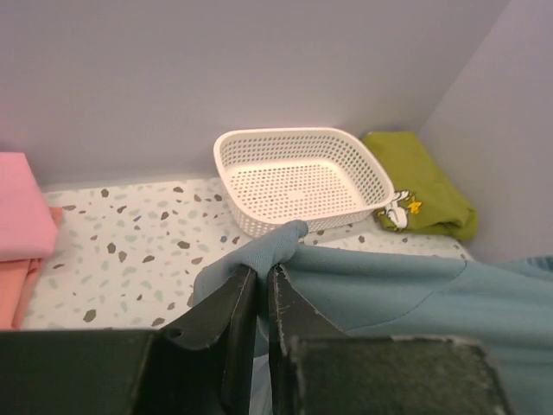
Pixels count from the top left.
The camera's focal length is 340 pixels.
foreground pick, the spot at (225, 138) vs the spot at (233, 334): The spot at (233, 334).
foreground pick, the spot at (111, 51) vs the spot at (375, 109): The spot at (111, 51).
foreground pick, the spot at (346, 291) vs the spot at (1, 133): The spot at (346, 291).
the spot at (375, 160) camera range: 0.747 meters.
